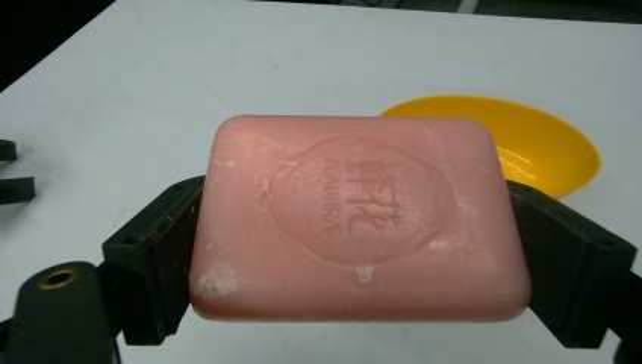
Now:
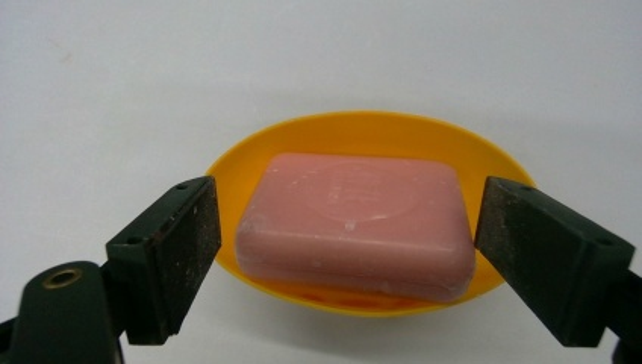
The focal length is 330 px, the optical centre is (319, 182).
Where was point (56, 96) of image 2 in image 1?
[266, 85]
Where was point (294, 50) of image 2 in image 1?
[428, 78]
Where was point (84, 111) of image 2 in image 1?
[281, 95]
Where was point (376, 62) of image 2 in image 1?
[488, 92]
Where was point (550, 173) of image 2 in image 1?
[623, 180]
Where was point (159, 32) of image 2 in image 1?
[337, 58]
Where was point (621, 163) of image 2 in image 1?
out of view
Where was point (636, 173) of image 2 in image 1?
out of view
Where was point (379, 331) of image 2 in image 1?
hidden
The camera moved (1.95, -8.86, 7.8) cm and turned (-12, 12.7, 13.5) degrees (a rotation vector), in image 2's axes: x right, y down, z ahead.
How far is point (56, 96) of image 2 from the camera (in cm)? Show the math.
Match in image 1: (266, 85)
Lens distortion: small
Corrected for the turn = (266, 85) rotated by (12, -12.7, -13.5) degrees = (144, 21)
Shift in x = 144 − 56 = 88 px
Pixels from centre = 144 − 319 = -175 px
Depth = (focal length × move right − pixels from centre × move ahead) ÷ shift = (330 × 1.95 − (-175) × 7.8) ÷ 88 = (643.5 − (-1365)) ÷ 88 = 2008.5 ÷ 88 = 22.8 cm
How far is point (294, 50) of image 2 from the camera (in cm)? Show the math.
Match in image 1: (428, 78)
Lens distortion: small
Corrected for the turn = (428, 78) rotated by (12, -12.7, -13.5) degrees = (322, -14)
Shift in y = -14 − 50 = -64 px
Pixels from centre = -14 − 182 = -196 px
Depth = (focal length × move down − pixels from centre × move ahead) ÷ shift = (330 × (-8.86) − (-196) × 7.8) ÷ (-64) = (-2923.8 − (-1528.8)) ÷ (-64) = -1395 ÷ (-64) = 21.8 cm
